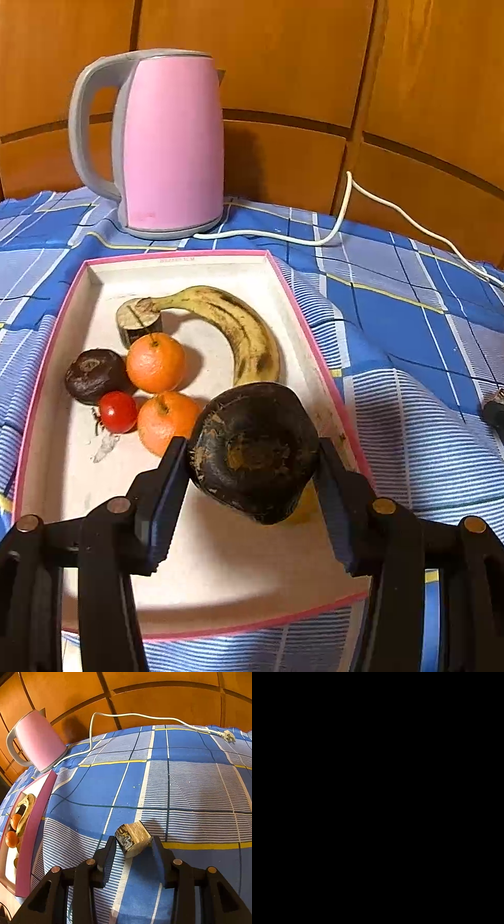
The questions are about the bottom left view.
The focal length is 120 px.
[request] Which one is more distant from the lens: the blue checked tablecloth at <194, 788> or the cut wooden block at <133, 839>? Return JSON.
[reply] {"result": "blue checked tablecloth"}
[request] How far into the scene is the spot at pixel <122, 811>, counting from the camera in cm? Return JSON.
[reply] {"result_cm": 15.8}
[request] The spot at pixel <226, 749> and the spot at pixel <222, 769>: which is further from the camera? Return JSON.
[reply] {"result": "spot at pixel <226, 749>"}
[request] Which one is more in the foreground, the spot at pixel <99, 860> or the spot at pixel <182, 821>? Return JSON.
[reply] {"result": "spot at pixel <99, 860>"}
[request] Which is at a greater distance from the camera, the spot at pixel <97, 813> or the spot at pixel <132, 867>? Return JSON.
[reply] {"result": "spot at pixel <97, 813>"}
[request] Next, the distance between the blue checked tablecloth at <194, 788> and the cut wooden block at <133, 839>. I need it in cm. Return JSON.
[reply] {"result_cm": 11.5}
[request] Say how far the spot at pixel <182, 821> is from the spot at pixel <132, 867>. I need it in cm. Return JSON.
[reply] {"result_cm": 7.6}
